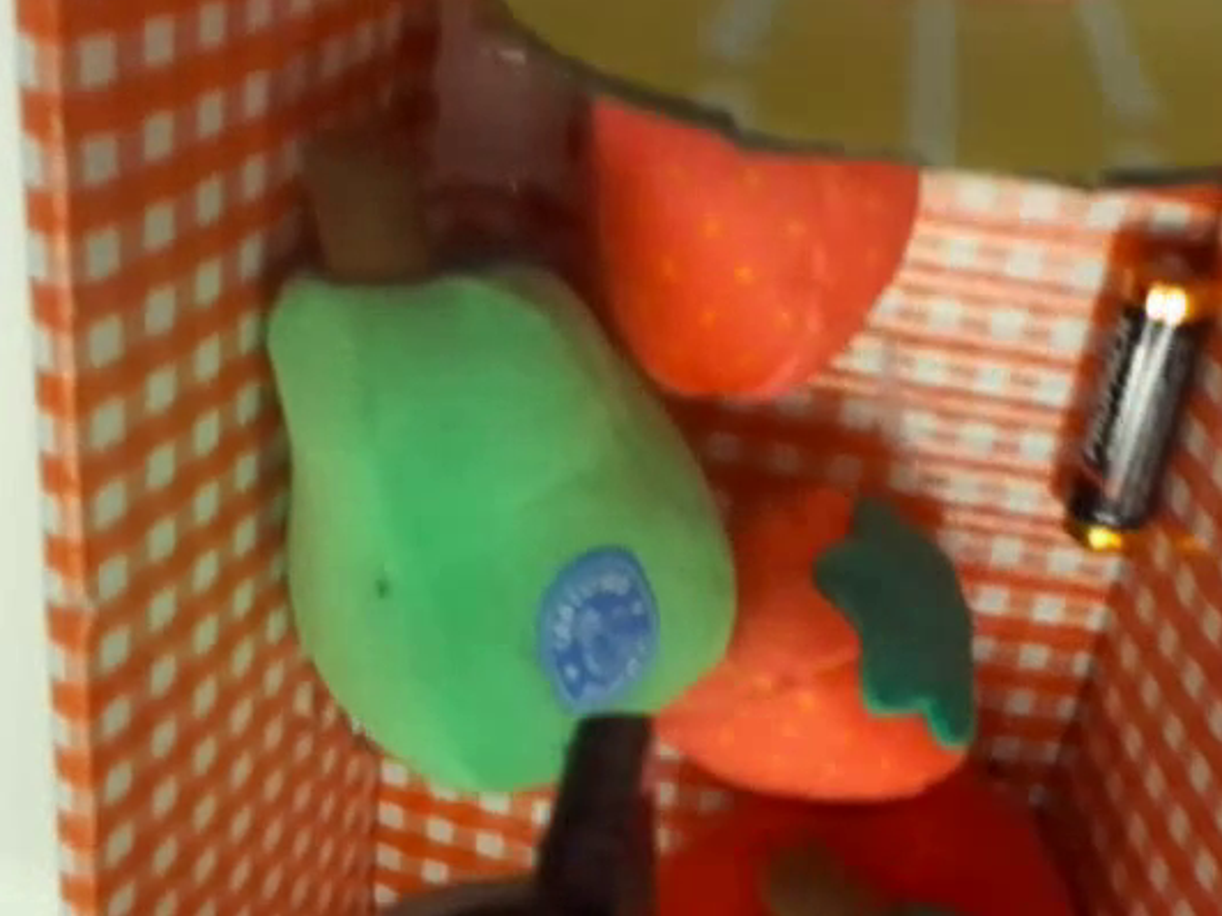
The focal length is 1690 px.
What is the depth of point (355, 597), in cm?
22.3
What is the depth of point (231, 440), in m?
0.23
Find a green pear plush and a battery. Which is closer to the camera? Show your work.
Green pear plush: at (509, 544), depth ≈ 21.8 cm
Battery: at (1165, 291), depth ≈ 26.3 cm
Depths: 21.8 < 26.3
Closer: green pear plush
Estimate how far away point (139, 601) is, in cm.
21.6
